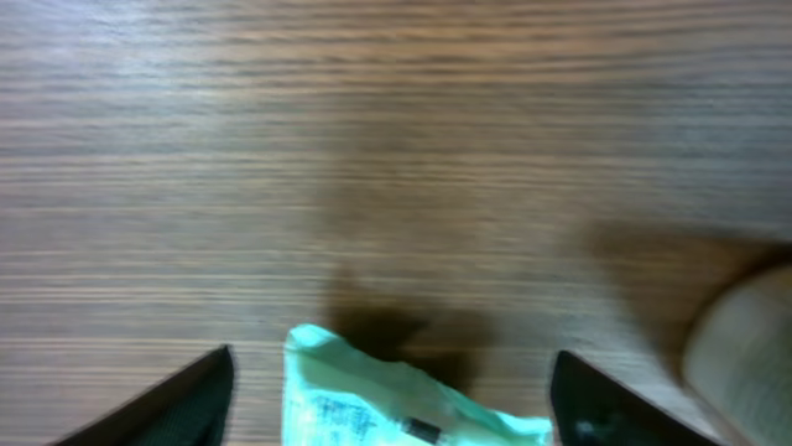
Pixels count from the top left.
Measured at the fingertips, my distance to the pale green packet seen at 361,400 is 1.9 centimeters.
